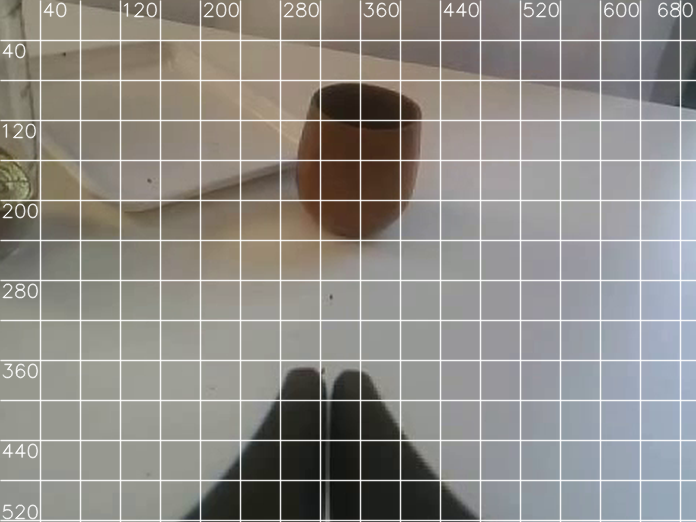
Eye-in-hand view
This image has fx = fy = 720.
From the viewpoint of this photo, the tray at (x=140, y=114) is 54 cm away.
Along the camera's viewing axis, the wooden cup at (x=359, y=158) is 40 cm out.
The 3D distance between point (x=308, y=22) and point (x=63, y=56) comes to 25 cm.
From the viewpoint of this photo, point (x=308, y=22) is 72 cm away.
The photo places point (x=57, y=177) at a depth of 46 cm.
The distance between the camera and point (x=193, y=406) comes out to 32 cm.
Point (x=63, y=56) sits 58 cm from the camera.
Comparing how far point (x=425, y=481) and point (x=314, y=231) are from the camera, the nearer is point (x=425, y=481).
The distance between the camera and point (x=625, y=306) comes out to 43 cm.
